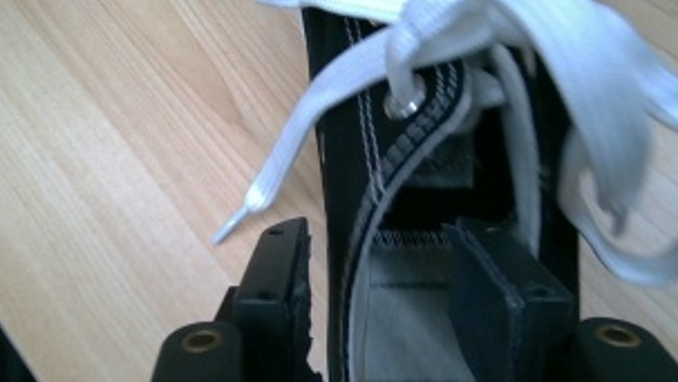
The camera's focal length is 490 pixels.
is pixel [587, 1] nearer to camera compared to pixel [68, 141]
yes
Please tell me the depth of pixel [562, 21] as seen from the camera.
7.5 centimeters
What's the camera's distance to pixel [551, 340]?
6.8 centimeters
Is the distance from the camera to pixel [551, 202] greater than the distance to pixel [168, 204]?
no
So how far away from us is pixel [148, 222] in this picture?
18.1 centimeters
What's the length of the vector from pixel [587, 1] to pixel [551, 202]?
3.5 centimeters
